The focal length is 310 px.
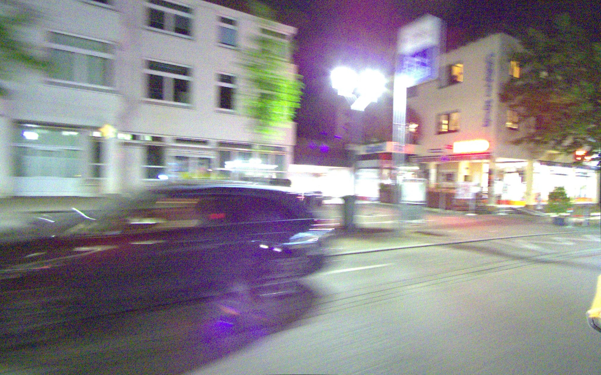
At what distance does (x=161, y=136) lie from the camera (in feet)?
57.7

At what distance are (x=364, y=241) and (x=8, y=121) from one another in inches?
637

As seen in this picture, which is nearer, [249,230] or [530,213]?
[249,230]

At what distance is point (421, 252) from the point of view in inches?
278

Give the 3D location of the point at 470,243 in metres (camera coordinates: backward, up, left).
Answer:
(-8.24, -1.37, -4.47)

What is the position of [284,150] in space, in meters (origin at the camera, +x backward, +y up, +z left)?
(-21.00, 2.57, 1.25)

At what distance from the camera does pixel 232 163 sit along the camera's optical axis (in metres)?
19.4

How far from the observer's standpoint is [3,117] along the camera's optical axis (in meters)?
13.1

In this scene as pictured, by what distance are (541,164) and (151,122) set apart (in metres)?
24.8

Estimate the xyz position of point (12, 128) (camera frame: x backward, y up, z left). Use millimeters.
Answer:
(-14562, 2777, 13693)

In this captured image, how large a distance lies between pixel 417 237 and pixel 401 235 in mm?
413

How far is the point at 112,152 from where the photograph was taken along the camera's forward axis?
15091mm

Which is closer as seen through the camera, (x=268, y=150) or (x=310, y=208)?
(x=310, y=208)

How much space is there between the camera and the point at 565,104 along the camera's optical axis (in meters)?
14.0

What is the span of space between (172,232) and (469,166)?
24.7m

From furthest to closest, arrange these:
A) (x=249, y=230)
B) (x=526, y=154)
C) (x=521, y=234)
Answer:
(x=526, y=154) > (x=521, y=234) > (x=249, y=230)

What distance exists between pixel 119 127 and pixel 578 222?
2244 cm

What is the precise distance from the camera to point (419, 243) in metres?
7.79

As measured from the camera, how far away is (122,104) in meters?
16.1

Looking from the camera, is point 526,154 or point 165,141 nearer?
point 165,141

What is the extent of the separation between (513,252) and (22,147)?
20221mm

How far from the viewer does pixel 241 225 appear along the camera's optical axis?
12.4 ft

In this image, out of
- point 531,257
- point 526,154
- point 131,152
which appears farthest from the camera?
point 526,154
